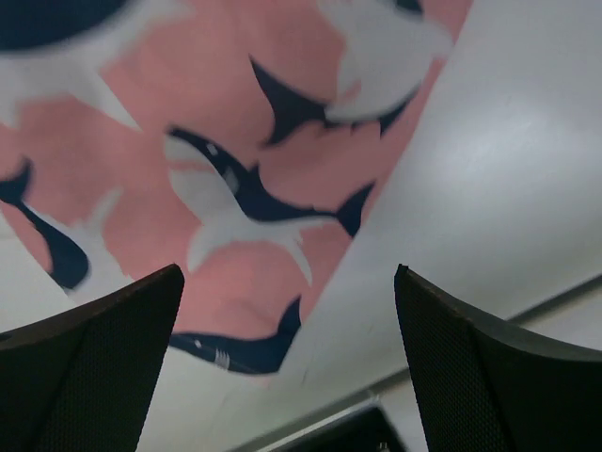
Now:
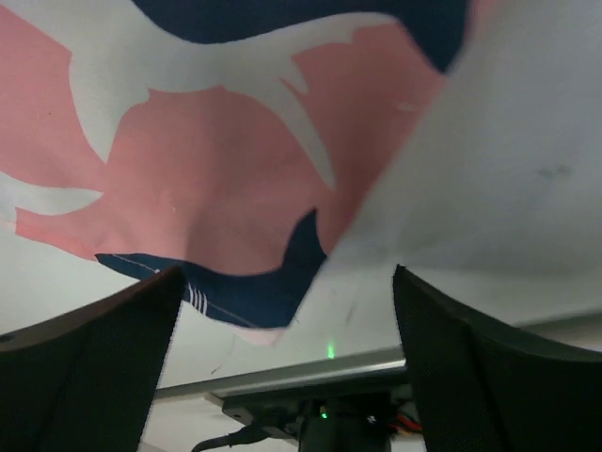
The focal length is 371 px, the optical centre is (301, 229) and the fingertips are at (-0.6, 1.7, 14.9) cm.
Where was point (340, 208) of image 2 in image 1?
[312, 295]
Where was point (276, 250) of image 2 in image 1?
[273, 322]
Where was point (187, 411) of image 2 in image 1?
out of view
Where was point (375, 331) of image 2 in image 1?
[318, 391]
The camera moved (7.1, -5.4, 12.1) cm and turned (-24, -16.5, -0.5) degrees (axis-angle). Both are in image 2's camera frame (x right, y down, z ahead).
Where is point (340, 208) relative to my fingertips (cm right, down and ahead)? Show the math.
In image 1: (312, 295)
Lens distortion: small
Without the rotation = (312, 295) rotated by (24, 16.5, 0.5) degrees = (426, 136)
Parallax in x = 426 - 340 = 86 px
Pixels from centre = 426 - 301 = 125 px
Depth = (focal length × move right - pixels from centre × move ahead) / parallax = (371 × 7.1 - 125 × 12.1) / 86 = (2634.1 - 1512.5) / 86 = 1121.6 / 86 = 13.0 cm
Right of the camera = (x - centre x) × depth / focal length = (340 - 301) × 13.0 / 371 = 1.4 cm
Down from the camera = (y - centre y) × depth / focal length = (208 - 229) × 13.0 / 371 = -0.7 cm
Offset = (right, down, depth) - fingertips = (1.4, -0.7, 13.0) - (-0.6, 1.7, 14.9) = (2.0, -2.4, -1.9) cm
Is that point where the fingertips would close? no
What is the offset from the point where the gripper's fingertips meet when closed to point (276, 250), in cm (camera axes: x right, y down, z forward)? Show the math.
In image 1: (273, 322)
Lens distortion: small
Without the rotation = (273, 322) rotated by (24, 16.5, 0.5) degrees = (382, 163)
Parallax in x = 382 - 276 = 106 px
Pixels from centre = 382 - 301 = 81 px
Depth = (focal length × move right - pixels from centre × move ahead) / parallax = (371 × 7.1 - 81 × 12.1) / 106 = (2634.1 - 980.1) / 106 = 1654 / 106 = 15.6 cm
Right of the camera = (x - centre x) × depth / focal length = (276 - 301) × 15.6 / 371 = -1.1 cm
Down from the camera = (y - centre y) × depth / focal length = (250 - 229) × 15.6 / 371 = 0.9 cm
Offset = (right, down, depth) - fingertips = (-1.1, 0.9, 15.6) - (-0.6, 1.7, 14.9) = (-0.5, -0.8, 0.7) cm
Is that point where the fingertips would close? maybe
